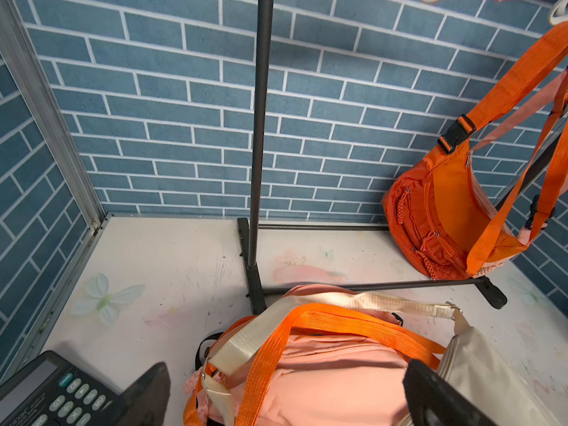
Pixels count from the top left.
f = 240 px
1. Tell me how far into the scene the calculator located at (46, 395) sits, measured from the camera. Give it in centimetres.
30.2 centimetres
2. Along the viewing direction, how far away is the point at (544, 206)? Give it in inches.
17.1 inches
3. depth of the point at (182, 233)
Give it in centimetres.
57.3 centimetres
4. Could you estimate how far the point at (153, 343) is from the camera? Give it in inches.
15.2 inches
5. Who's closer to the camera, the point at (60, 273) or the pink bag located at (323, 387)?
the pink bag located at (323, 387)
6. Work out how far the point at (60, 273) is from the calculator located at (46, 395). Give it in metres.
0.276 metres
